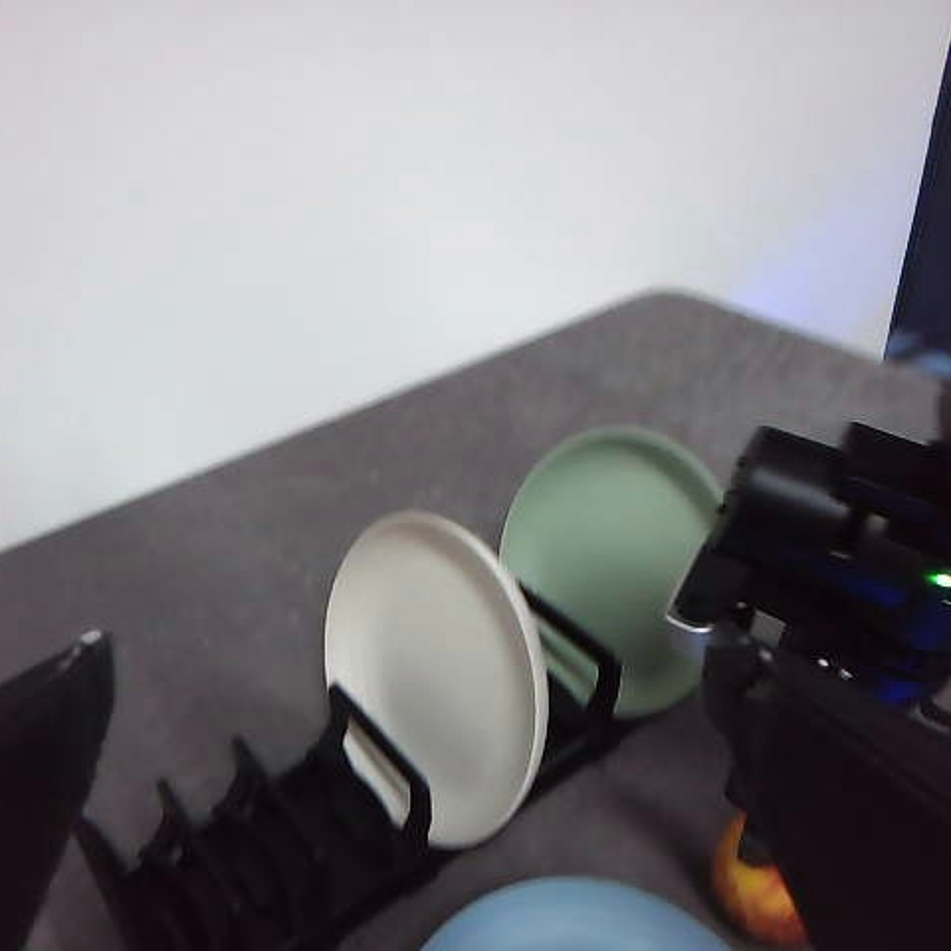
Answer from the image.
| range to the blue plate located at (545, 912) from gripper tips (inches) | 17.7 |
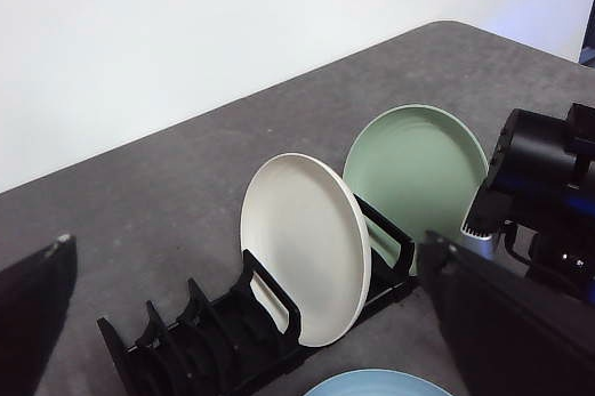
| range to the blue plate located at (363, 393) from gripper tips (inches) | 17.5 |
